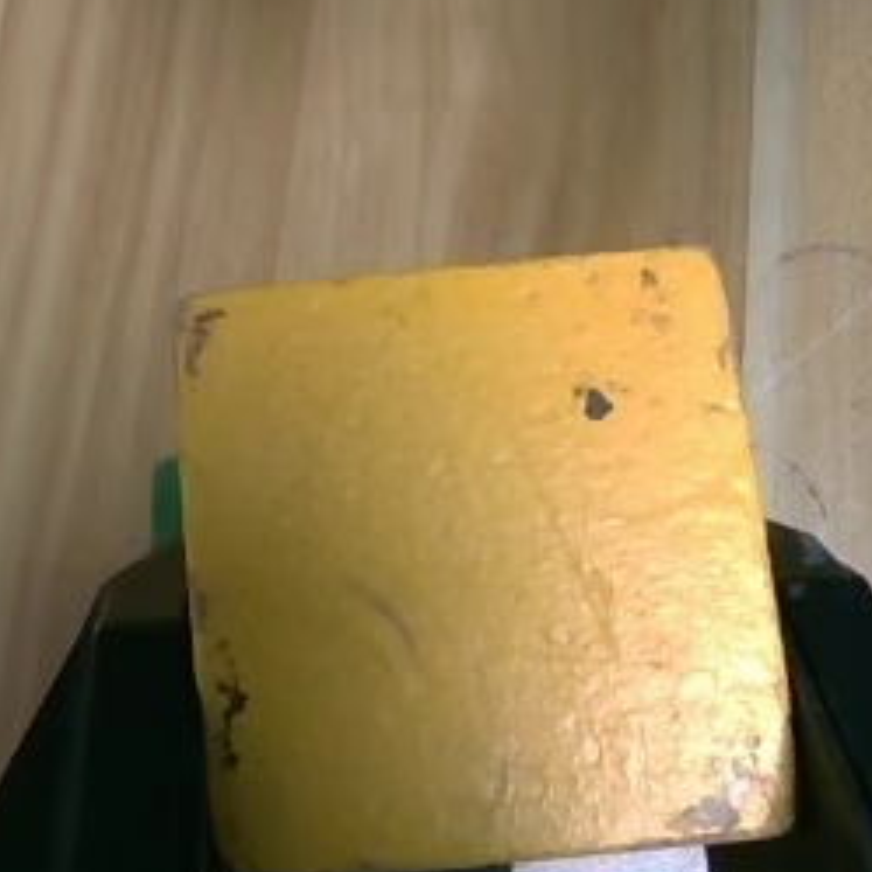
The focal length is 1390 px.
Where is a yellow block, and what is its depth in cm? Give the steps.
Position in the image: (478, 548)
Endpoints: (451, 269), (508, 859)
Size in pixels = sqrt((508 - 451)**2 + (859 - 269)**2) = 593 px
Actual size ~ 4.1 cm
Distance = focal length * actual size / size in pixels = 1390 * 4.1 / 593 = 9.6 cm
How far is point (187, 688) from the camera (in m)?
0.095
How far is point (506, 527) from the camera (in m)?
0.095
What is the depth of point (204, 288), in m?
0.242
